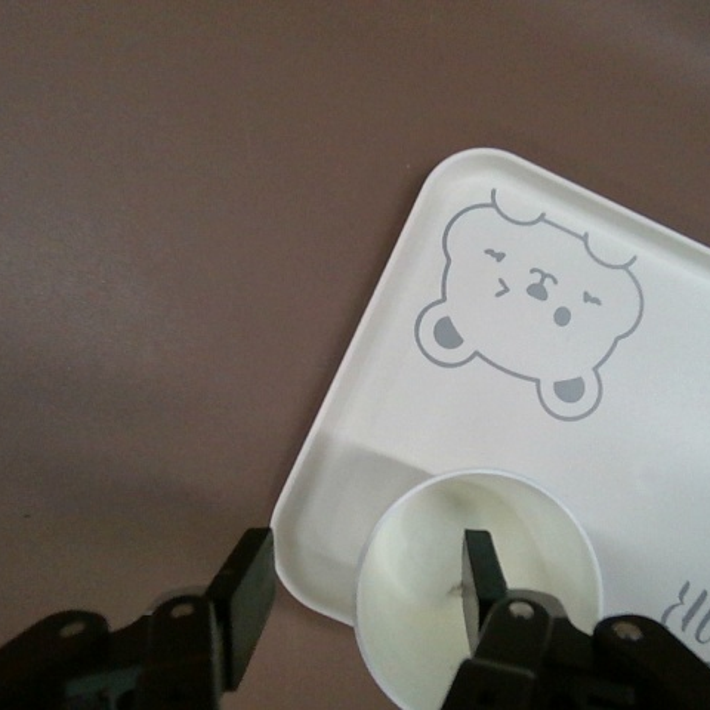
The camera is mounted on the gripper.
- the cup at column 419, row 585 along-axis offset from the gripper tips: 2.8 in
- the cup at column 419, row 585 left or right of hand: Right
